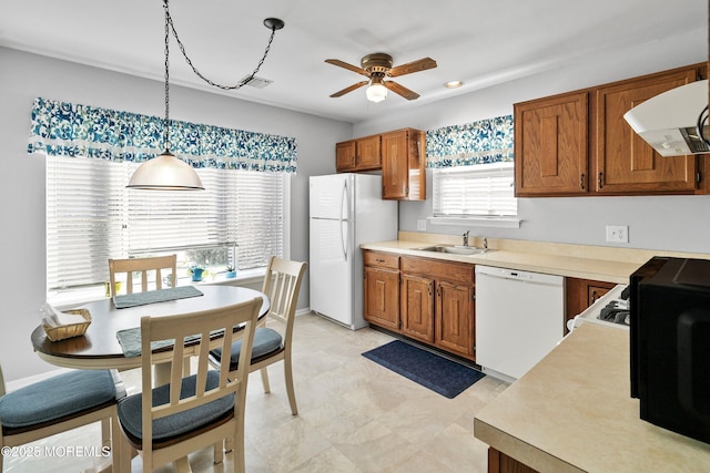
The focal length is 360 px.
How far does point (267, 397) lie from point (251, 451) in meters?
0.59

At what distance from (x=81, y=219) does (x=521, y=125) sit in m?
3.77

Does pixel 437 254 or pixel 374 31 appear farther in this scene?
pixel 437 254

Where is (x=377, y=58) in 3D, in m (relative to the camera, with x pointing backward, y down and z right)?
(-2.82, -1.39, 0.18)

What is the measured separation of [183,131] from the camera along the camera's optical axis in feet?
11.7

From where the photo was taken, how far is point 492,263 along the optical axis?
2.88m

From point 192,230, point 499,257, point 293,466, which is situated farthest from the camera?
point 192,230

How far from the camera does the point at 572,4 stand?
7.13 ft

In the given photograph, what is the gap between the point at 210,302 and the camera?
233 cm

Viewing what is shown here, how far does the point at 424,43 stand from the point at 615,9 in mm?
1175

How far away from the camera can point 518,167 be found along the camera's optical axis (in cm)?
299

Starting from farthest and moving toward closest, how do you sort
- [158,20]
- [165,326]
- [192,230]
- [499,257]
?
[192,230] → [499,257] → [158,20] → [165,326]

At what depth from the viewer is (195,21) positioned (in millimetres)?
2367

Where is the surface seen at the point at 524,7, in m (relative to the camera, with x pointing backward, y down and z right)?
(-2.21, -1.40, 1.03)

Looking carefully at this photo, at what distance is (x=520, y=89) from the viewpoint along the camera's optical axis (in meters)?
3.34

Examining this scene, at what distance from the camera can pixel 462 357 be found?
3.24 meters

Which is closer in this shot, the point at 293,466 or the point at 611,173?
the point at 293,466

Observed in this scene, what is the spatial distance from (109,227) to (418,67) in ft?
9.71

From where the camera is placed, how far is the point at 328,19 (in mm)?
2348

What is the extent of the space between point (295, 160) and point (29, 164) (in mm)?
2470

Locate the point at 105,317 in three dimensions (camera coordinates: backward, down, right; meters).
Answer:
(-2.02, 0.45, -1.39)

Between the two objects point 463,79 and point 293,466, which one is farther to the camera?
point 463,79

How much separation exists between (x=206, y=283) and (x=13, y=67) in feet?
7.53
